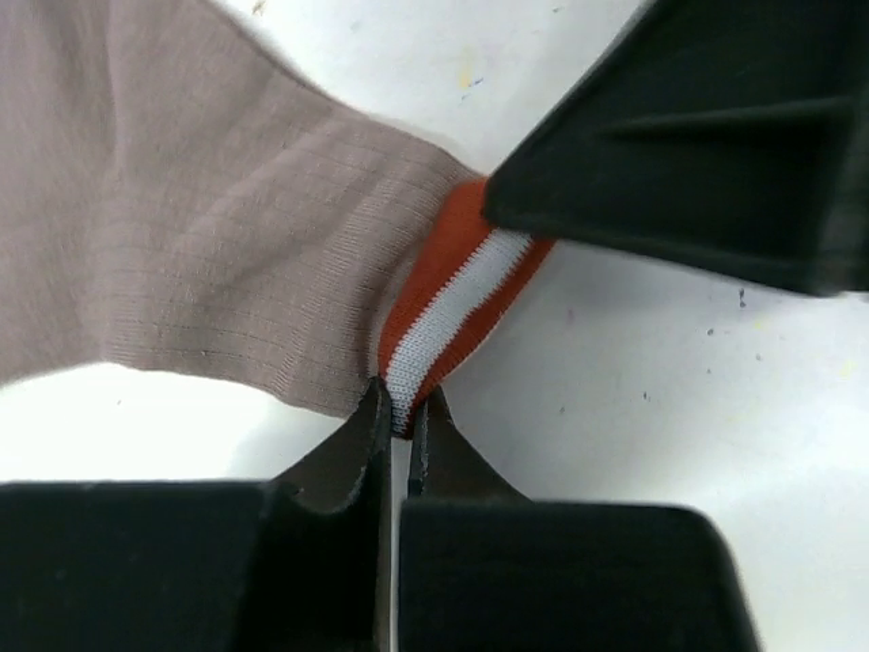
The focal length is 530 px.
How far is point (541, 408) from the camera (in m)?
0.167
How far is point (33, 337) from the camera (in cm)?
13.7
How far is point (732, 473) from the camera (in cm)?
18.5
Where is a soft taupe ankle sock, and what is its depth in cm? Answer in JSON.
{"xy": [209, 220], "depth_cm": 13.9}
